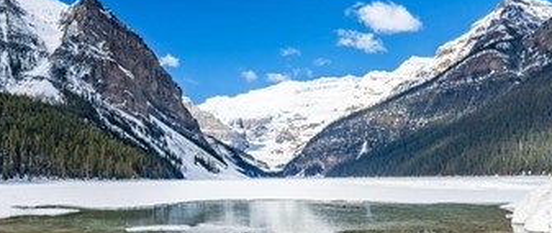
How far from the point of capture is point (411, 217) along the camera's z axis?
138ft

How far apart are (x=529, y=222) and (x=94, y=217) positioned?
31.2 meters

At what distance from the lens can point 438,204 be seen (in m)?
56.4

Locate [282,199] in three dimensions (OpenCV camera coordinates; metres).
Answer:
(0.85, 11.26, 70.36)

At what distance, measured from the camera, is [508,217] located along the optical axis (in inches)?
1596

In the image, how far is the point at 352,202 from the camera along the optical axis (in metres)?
62.4

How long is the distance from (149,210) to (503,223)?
98.9 feet

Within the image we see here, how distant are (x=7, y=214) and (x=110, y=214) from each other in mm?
7896

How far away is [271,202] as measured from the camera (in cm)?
6359

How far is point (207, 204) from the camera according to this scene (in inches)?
2390

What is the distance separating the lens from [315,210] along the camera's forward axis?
5028 centimetres

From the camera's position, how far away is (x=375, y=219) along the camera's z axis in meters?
41.6

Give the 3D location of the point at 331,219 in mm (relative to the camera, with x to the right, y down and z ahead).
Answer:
(4463, 8273, 41824)

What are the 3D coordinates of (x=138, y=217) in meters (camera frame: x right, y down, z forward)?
(-11.08, 8.12, 41.36)

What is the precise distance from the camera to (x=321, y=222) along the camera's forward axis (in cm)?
3915
